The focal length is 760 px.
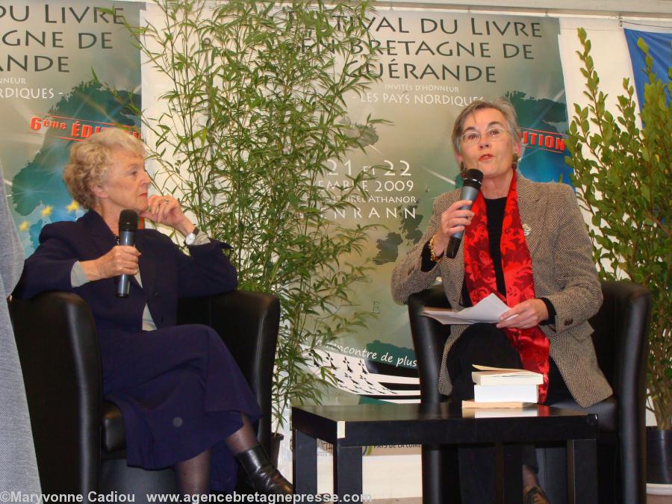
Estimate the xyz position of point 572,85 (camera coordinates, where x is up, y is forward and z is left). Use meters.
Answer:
(0.96, 4.38, -1.36)

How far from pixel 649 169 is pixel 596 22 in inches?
58.9

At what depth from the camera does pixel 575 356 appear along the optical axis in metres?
2.44

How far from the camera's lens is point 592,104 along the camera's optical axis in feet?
14.5

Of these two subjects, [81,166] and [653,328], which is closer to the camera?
[81,166]

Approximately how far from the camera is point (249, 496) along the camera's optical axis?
2.34m

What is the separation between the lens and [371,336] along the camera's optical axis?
158 inches

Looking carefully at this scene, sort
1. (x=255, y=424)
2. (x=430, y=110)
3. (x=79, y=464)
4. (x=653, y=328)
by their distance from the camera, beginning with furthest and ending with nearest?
(x=430, y=110) → (x=653, y=328) → (x=255, y=424) → (x=79, y=464)

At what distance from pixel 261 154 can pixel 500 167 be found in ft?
3.84

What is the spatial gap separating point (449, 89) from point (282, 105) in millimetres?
1176

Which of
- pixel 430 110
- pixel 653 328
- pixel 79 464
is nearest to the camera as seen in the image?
pixel 79 464

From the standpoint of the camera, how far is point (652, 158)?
3377mm

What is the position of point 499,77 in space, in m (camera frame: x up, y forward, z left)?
(0.98, 4.30, -0.92)

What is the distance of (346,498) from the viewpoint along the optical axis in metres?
1.59

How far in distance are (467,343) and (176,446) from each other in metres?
0.96

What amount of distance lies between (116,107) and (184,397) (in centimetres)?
208

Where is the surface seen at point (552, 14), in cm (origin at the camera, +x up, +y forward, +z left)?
(138, 443, -126)

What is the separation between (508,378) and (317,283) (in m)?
1.79

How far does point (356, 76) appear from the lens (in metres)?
3.67

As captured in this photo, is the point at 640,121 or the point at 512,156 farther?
the point at 640,121

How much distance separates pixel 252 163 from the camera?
3439 mm

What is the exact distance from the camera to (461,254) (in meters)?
2.71

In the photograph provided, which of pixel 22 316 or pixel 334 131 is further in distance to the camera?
pixel 334 131
